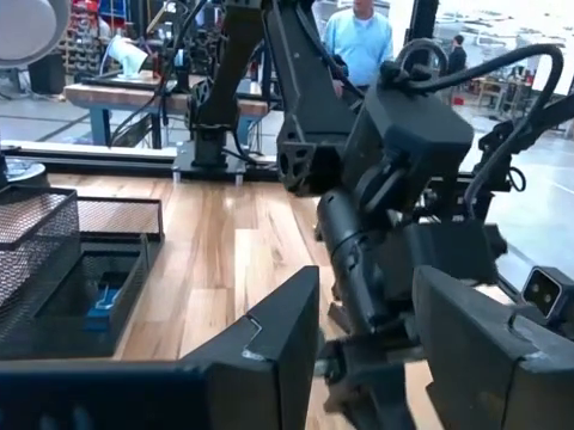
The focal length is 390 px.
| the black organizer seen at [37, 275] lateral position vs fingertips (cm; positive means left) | 25 |
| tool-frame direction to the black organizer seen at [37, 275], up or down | down |
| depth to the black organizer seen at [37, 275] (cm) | 31 |
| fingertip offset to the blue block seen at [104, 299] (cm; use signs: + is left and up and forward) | (23, -14, 22) |
